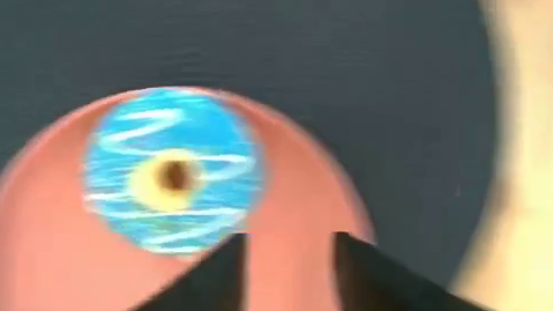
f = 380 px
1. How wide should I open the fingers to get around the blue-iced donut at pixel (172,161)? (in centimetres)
Looks like 7.8cm.
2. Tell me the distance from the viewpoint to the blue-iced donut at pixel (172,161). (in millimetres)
Looks like 173mm.
